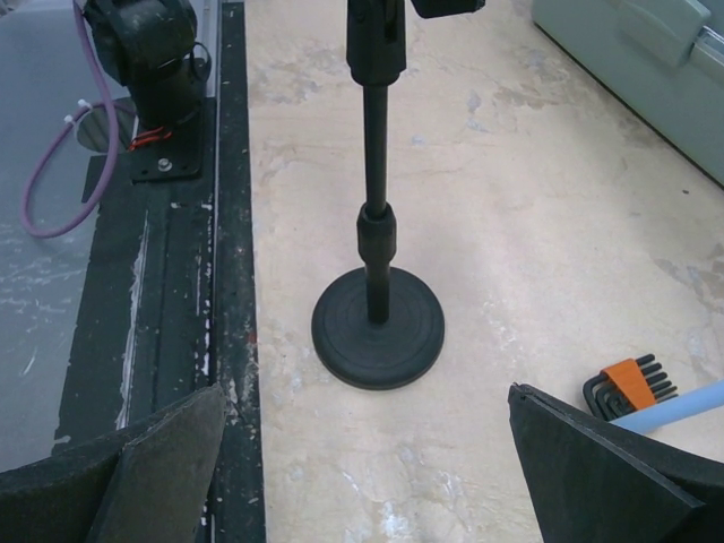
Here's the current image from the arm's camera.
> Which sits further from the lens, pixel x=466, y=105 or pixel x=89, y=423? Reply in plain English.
Looking at pixel x=89, y=423 and pixel x=466, y=105, the one further back is pixel x=466, y=105.
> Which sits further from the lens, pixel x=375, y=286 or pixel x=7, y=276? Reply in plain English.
Looking at pixel x=7, y=276 and pixel x=375, y=286, the one further back is pixel x=7, y=276.
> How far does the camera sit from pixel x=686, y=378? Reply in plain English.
The depth of pixel x=686, y=378 is 38.0 cm.
